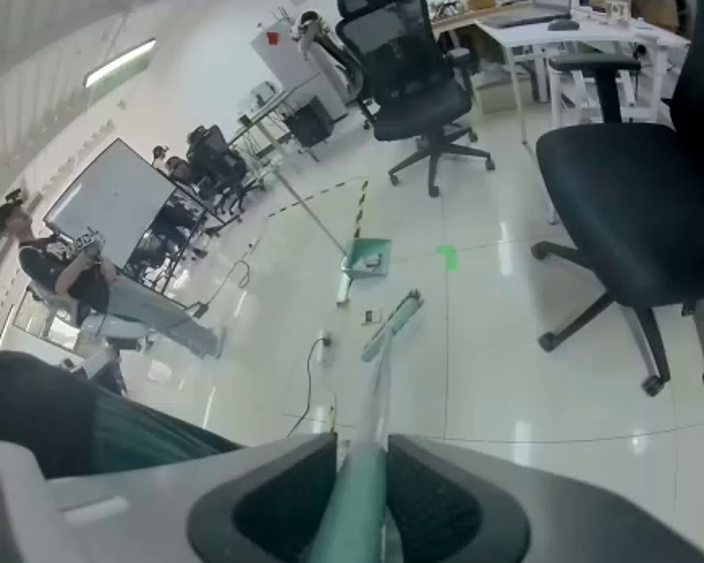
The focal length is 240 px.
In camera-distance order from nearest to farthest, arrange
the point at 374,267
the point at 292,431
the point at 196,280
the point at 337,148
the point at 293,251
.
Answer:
the point at 292,431
the point at 374,267
the point at 293,251
the point at 337,148
the point at 196,280

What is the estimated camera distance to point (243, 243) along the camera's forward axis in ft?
8.422

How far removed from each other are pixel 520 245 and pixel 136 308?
2.188 m

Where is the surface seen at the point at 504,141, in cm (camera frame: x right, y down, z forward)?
(96.1, -93.7, 135.1)

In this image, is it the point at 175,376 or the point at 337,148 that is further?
the point at 337,148

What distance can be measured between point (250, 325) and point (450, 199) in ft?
5.055

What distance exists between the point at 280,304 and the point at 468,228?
121.3cm

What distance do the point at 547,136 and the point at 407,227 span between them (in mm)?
883

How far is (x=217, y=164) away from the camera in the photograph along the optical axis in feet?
9.064

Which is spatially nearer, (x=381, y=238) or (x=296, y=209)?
(x=381, y=238)

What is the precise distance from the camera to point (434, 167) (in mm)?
1361

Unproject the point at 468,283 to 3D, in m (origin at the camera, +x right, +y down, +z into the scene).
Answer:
(0.494, 0.001, 0.981)

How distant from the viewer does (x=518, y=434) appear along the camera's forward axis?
1.935ft

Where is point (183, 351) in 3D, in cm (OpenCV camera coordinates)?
(-170.7, 65.9, 212.9)

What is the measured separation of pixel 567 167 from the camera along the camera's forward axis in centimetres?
43.9

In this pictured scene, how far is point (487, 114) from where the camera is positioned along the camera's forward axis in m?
1.612

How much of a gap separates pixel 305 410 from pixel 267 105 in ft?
10.204

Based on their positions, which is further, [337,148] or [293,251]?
[337,148]

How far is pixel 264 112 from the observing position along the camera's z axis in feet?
7.576

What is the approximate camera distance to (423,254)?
1193 millimetres

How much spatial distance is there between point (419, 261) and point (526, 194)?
0.653m

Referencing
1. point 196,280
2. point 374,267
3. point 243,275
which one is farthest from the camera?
point 196,280

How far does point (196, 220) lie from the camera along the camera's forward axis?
3426mm
